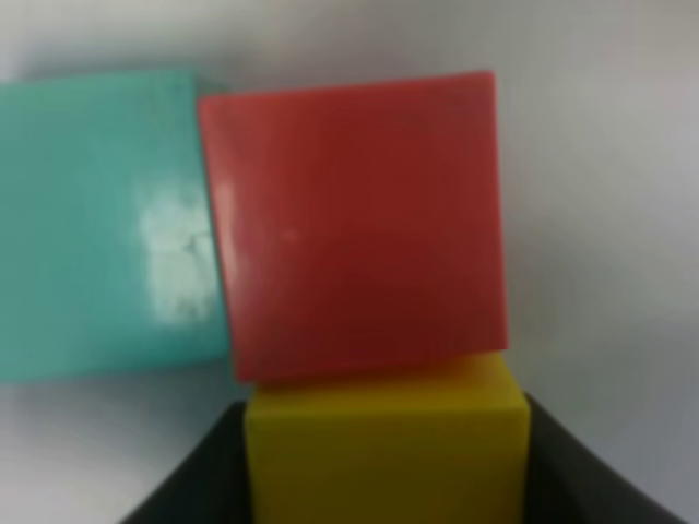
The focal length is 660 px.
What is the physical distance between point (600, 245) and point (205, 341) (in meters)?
0.080

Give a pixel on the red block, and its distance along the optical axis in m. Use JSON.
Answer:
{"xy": [354, 225], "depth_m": 0.093}

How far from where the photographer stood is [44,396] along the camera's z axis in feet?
0.445

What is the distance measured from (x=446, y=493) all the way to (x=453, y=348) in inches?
0.84

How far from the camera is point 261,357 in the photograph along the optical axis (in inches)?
3.80

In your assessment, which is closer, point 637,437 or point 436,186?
point 436,186

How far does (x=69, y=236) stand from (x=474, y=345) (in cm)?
6.2

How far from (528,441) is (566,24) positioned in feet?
0.254

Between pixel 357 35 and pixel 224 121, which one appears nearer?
pixel 224 121

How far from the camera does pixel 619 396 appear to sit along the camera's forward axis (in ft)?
0.452

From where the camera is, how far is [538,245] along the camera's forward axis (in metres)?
0.132

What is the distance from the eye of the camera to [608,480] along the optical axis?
8.6 centimetres

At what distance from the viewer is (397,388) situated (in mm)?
100

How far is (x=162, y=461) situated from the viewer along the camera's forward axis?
13.7cm

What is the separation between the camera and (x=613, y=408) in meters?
0.138

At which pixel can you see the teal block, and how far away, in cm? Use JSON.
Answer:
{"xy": [105, 218], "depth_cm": 9.7}

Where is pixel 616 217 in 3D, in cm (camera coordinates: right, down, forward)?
(5.3, -1.0, 13.1)

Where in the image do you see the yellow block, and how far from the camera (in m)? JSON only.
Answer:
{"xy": [388, 448], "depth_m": 0.096}

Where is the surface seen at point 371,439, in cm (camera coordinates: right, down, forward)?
(0.4, 2.5, 9.6)
